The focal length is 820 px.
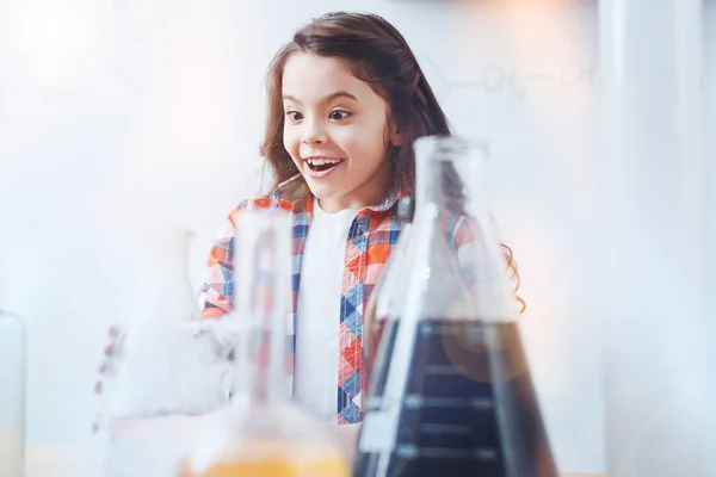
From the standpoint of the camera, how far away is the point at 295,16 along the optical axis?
92 centimetres

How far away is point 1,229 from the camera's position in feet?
3.22

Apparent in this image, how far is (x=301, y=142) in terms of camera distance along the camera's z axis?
0.87 metres

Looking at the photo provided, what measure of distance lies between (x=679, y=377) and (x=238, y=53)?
0.60m

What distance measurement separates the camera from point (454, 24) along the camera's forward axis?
912 millimetres

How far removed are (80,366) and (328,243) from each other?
33 cm

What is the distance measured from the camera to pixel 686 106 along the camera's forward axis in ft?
2.75

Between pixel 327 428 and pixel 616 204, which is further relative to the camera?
pixel 616 204

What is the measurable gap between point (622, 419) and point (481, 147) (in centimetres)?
44

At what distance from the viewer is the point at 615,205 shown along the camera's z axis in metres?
0.86

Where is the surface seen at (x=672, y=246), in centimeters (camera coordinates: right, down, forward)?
(32, 1, 84)

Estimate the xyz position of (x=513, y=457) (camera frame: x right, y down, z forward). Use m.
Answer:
(0.10, 0.14, 0.51)

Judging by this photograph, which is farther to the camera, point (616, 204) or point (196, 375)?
point (616, 204)

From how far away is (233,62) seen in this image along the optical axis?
3.10ft

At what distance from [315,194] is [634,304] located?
356mm

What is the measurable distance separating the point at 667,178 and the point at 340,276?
0.35 meters

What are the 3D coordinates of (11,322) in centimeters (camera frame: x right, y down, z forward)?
(-41, 10, 96)

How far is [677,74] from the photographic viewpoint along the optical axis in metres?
0.84

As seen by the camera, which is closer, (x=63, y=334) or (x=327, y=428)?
(x=327, y=428)

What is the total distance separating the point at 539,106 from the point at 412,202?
7.8 inches

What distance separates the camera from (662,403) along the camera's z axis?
2.78ft
